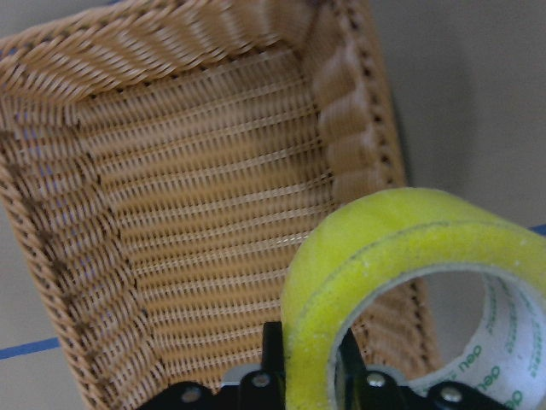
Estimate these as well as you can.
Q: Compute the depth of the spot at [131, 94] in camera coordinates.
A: It's about 11.0 inches away.
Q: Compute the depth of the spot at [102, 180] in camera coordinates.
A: It's about 11.7 inches away.
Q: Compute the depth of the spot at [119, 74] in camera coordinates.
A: It's about 10.3 inches away.
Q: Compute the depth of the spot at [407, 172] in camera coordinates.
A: It's about 11.2 inches away.
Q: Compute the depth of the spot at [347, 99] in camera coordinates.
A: It's about 8.6 inches away.
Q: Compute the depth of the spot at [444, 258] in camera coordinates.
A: It's about 4.7 inches away.
